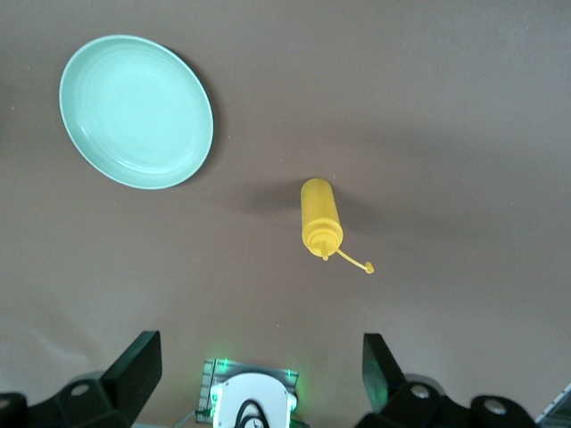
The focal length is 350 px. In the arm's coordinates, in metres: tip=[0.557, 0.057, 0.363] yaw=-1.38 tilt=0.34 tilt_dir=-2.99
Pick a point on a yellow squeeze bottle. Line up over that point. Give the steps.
Yellow squeeze bottle: at (322, 232)
Spot straight below the gripper: (279, 145)
Error right in the picture ~ 0.050 m
Error up in the picture ~ -0.064 m
Picture right, in the arm's axes = (cos(yaw), sin(yaw)) = (cos(-1.38), sin(-1.38)) = (0.190, -0.982)
Picture up, in the arm's axes = (-sin(yaw), cos(yaw)) = (0.982, 0.190)
Move = error right * picture right + error up * picture up = 0.050 * (0.190, -0.982) + (-0.064) * (0.982, 0.190) = (-0.053, -0.061) m
Goal = tip + move = (0.557, 0.057) + (-0.053, -0.061) = (0.504, -0.004) m
Length of the move = sqrt((-0.053)**2 + (-0.061)**2) = 0.081 m
Lined up before the move (within 0.02 m)? 0.081 >= 0.02, so no
